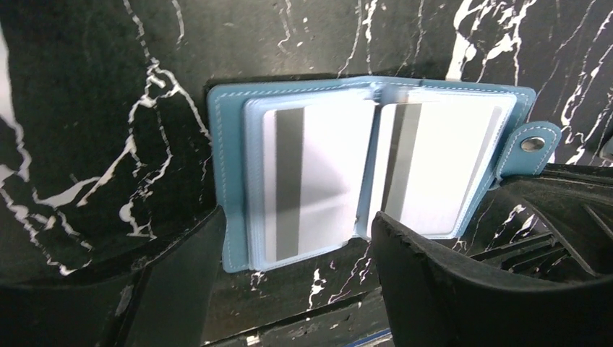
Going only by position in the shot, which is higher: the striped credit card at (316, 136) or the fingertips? The striped credit card at (316, 136)
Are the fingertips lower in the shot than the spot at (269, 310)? No
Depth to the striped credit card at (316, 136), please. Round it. 0.14 meters
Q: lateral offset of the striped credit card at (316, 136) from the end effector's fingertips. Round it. Right 0.01 meters
